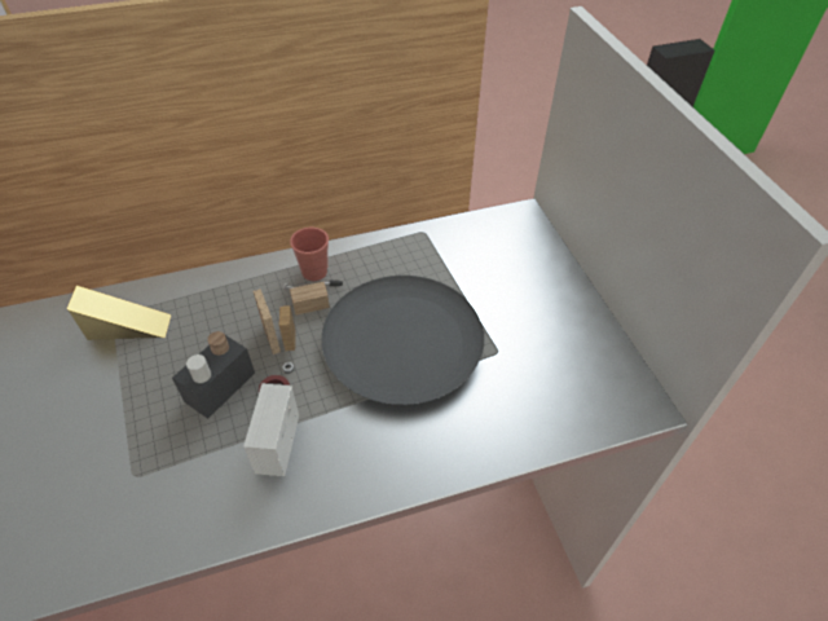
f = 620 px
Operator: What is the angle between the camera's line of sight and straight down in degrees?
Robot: 40
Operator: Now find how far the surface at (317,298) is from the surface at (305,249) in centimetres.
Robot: 12.0
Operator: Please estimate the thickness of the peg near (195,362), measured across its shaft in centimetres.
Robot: 2.7
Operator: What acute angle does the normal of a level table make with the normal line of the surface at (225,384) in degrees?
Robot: 90
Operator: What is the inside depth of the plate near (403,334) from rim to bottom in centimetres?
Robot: 2.0
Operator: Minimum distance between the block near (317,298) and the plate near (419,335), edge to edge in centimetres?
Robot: 1.6
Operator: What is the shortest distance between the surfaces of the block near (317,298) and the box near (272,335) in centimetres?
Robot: 4.6
